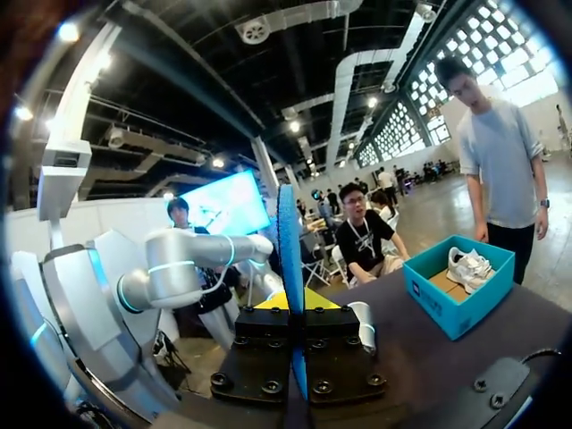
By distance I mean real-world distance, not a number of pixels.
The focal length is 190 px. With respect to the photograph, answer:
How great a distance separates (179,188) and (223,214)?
5.051 m

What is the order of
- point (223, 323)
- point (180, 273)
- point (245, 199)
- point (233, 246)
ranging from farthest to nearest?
point (245, 199), point (223, 323), point (233, 246), point (180, 273)

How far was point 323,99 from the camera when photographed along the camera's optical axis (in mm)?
5320

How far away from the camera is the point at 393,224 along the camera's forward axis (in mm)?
2007

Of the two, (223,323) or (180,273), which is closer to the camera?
(180,273)

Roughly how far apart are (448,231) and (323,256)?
7.414 feet

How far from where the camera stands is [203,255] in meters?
0.431

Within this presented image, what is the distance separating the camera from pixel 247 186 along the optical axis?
189.0cm

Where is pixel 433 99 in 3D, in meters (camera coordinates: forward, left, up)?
(4.268, -4.676, 4.182)

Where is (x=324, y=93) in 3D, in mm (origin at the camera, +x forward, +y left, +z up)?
(5221, -875, 4219)

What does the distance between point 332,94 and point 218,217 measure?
5657mm

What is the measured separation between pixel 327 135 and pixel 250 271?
761.1 cm

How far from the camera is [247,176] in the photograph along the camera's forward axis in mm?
1886

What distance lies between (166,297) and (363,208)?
1345 mm

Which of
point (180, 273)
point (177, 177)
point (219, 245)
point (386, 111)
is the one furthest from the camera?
point (386, 111)

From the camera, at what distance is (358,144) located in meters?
7.443

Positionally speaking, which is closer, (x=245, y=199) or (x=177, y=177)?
(x=245, y=199)

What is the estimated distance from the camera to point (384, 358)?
39.2cm

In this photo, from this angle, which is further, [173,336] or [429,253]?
[173,336]

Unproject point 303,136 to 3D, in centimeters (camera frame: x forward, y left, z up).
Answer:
(712.2, -19.4, 339.0)

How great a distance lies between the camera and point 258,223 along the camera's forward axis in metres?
1.928

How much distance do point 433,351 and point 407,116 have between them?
326.66 inches

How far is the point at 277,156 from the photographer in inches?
279.38
